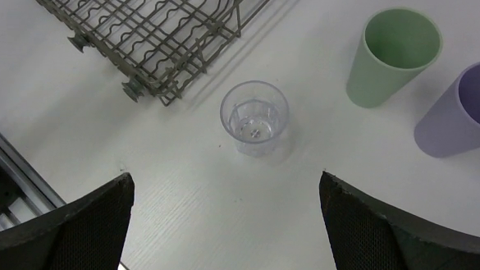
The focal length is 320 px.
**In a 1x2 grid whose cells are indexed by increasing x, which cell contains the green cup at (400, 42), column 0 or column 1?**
Column 1.

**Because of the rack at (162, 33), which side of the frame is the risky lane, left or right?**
Left.

